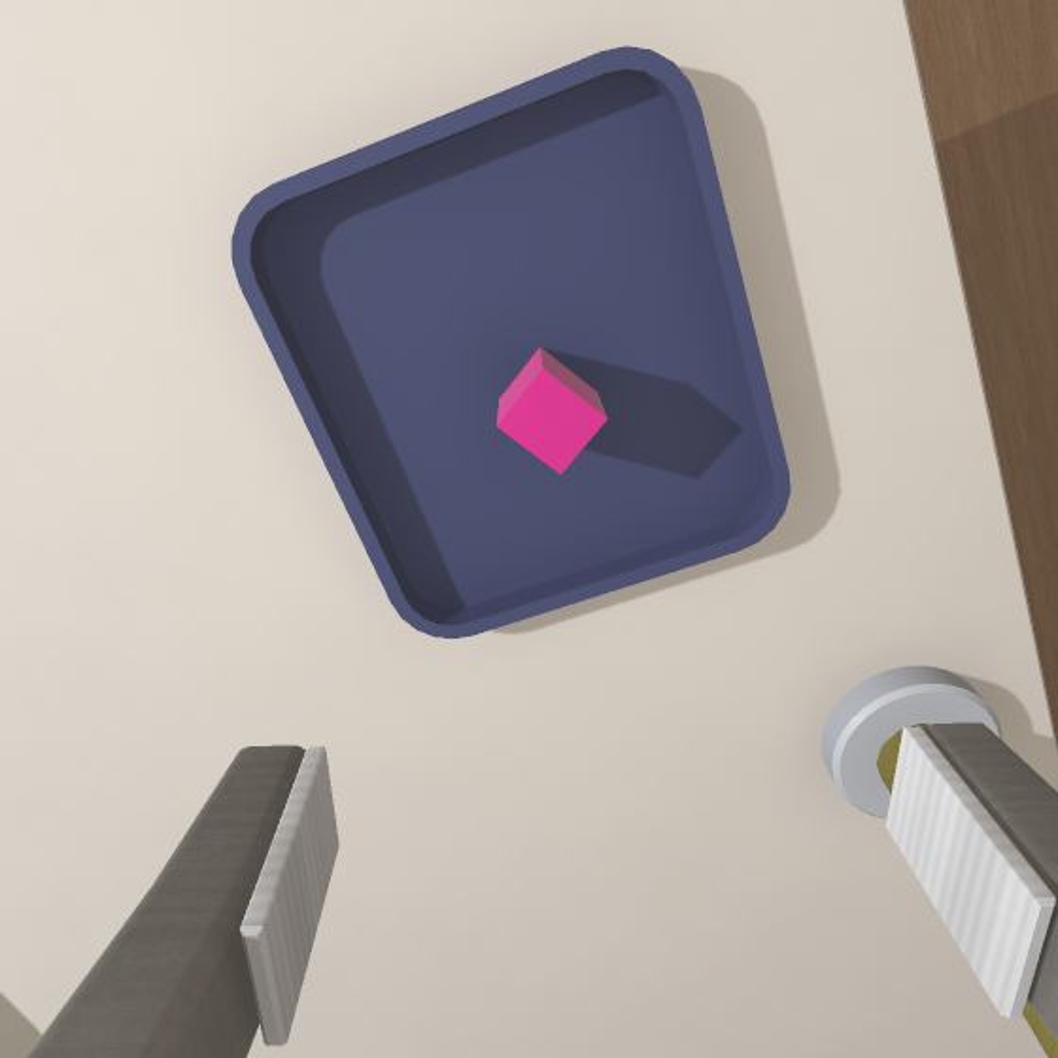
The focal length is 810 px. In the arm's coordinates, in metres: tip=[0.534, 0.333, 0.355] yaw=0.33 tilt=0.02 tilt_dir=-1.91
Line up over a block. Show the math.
Block: pixel (550, 410)
Where the gripper would land: (544, 340)
Offset right in the picture ≈ 0.002 m
Offset up in the picture ≈ -0.020 m
Picture right, in the arm's axes = (cos(yaw), sin(yaw)) = (cos(0.33), sin(0.33)) = (0.946, 0.324)
Picture up, in the arm's axes = (-sin(yaw), cos(yaw)) = (-0.324, 0.946)
Move = offset right × picture right + offset up × picture up = 0.002 × (0.946, 0.324) + (-0.020) × (-0.324, 0.946) = (0.008, -0.018) m
Target = tip + move = (0.534, 0.333) + (0.008, -0.018) = (0.542, 0.315) m
Distance to move = √(0.008² + (-0.018)²) = 0.01970 m
Lined up before the move (within 0.02 m)? 0.01970 < 0.02, so yes
